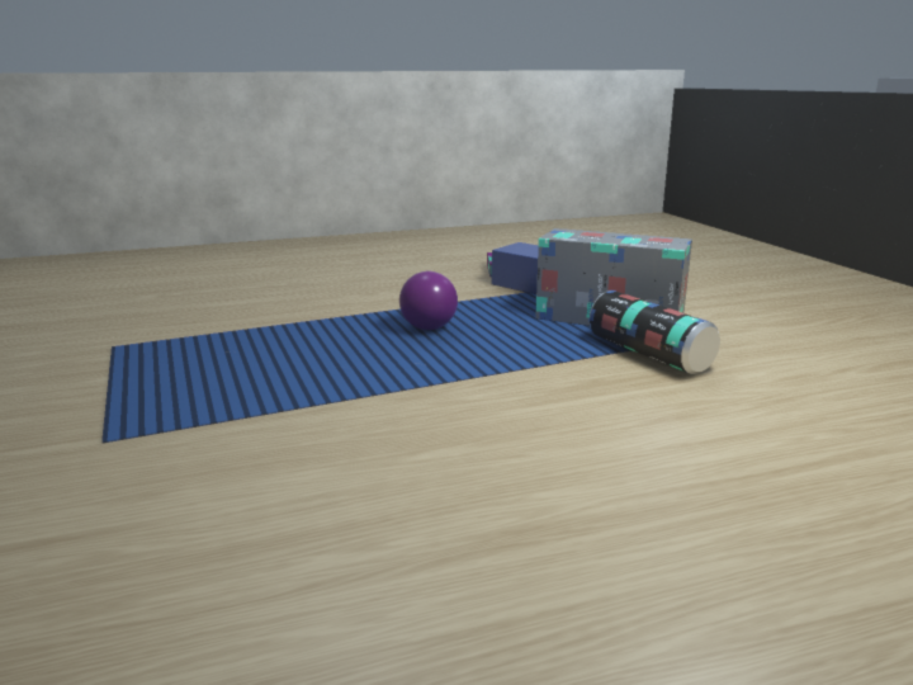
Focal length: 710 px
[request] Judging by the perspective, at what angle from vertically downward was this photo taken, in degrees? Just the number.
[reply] 69
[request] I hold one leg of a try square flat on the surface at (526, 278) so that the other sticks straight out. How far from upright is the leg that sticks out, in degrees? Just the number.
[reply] 90
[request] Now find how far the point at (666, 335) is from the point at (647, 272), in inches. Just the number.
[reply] 4.6
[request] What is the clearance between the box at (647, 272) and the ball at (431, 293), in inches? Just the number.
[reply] 3.8
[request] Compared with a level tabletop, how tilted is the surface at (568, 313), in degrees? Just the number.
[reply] 90
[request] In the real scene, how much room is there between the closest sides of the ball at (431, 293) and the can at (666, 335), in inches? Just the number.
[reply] 5.8
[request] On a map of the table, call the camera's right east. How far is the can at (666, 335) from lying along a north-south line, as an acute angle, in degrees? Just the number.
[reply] 33
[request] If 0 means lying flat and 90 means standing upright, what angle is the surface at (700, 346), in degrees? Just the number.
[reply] 90
